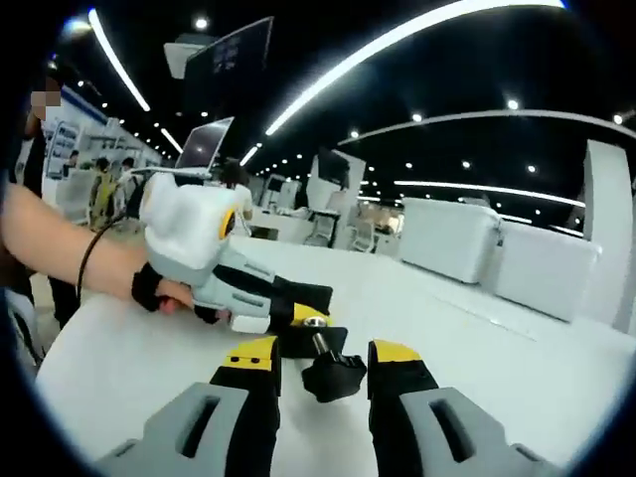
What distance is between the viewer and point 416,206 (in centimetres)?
78.7

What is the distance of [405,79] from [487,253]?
2604mm

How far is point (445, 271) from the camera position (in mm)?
676

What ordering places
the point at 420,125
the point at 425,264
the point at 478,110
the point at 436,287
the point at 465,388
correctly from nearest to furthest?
the point at 465,388 → the point at 436,287 → the point at 425,264 → the point at 478,110 → the point at 420,125

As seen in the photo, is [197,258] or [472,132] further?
[472,132]

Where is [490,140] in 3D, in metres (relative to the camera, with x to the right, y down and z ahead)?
(2.646, -1.609, 2.366)

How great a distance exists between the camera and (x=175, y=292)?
137 millimetres

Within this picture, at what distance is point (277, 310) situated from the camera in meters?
0.166

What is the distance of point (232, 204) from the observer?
0.496 feet

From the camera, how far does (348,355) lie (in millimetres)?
173

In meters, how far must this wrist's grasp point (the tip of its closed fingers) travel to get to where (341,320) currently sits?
0.125

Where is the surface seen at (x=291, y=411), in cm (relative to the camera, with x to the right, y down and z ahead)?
(-2.2, 10.6, 9.6)

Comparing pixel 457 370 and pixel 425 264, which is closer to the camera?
pixel 457 370

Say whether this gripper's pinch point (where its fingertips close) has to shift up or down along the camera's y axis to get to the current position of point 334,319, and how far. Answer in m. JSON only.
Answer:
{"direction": "down", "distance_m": 0.042}

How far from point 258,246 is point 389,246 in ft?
8.722

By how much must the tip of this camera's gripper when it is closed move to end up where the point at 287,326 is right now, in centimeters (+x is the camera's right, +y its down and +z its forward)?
(-4.4, 1.5, 3.0)

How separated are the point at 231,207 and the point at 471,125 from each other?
3.566 m

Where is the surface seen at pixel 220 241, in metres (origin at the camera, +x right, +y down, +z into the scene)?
(-0.084, 0.002, 0.148)

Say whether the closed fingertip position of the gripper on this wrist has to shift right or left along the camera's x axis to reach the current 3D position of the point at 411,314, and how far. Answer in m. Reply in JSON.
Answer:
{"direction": "right", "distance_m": 0.122}

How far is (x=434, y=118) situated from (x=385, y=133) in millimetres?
1301

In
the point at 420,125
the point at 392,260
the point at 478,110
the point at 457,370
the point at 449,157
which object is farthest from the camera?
the point at 449,157

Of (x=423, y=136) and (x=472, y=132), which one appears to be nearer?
(x=472, y=132)

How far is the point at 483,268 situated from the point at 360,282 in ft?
1.728

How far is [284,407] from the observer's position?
0.097 m

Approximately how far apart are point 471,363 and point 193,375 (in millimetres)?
263

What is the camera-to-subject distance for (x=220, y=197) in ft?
0.463

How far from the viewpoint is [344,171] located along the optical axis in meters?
2.147
